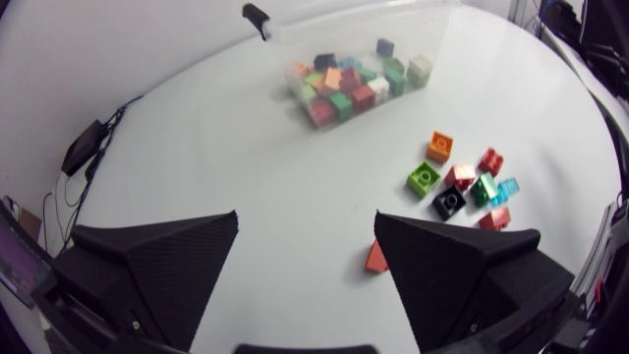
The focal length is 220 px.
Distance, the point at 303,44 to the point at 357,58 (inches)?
Around 3.0 in, point to point.
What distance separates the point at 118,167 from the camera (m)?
0.406 m, roughly.
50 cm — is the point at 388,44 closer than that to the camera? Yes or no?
yes
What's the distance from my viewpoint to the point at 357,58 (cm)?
I'd estimate 23.7 cm.
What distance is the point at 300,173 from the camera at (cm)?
Looks like 30.1 cm.
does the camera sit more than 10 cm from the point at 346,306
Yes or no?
yes
